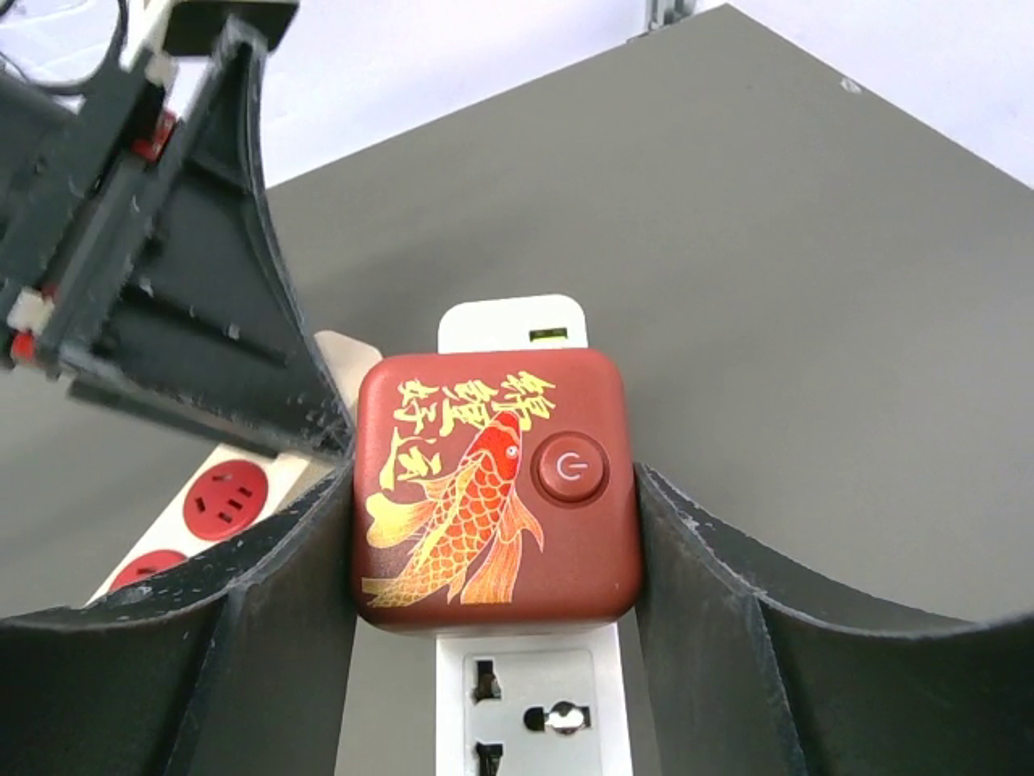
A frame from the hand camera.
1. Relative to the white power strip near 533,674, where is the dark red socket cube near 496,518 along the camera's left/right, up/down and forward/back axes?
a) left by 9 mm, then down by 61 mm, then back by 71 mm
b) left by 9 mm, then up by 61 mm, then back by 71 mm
b) left by 9 mm, then up by 61 mm, then back by 71 mm
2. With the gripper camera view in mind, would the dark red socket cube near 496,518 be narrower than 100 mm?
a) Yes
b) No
a) Yes
